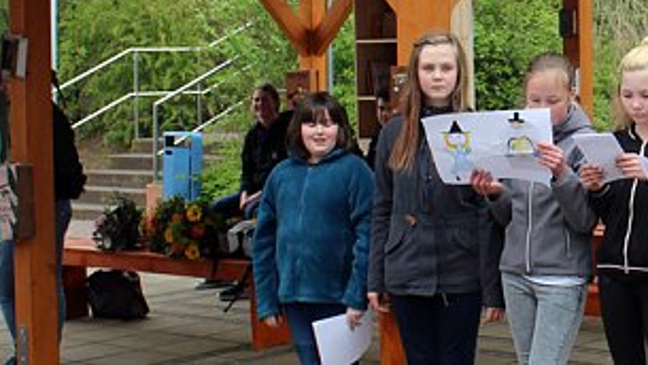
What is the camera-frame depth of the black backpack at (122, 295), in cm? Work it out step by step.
Edges: (87, 303), (147, 303)
Actual size parallel to the image plane ≈ 32.7 cm
Size in the image = 147 − 87 = 60 px
Focal length ≈ 1810 px
Distance from the camera = focal length × actual size / size in the image = 1810 × 32.7 / 60 = 986.5 cm
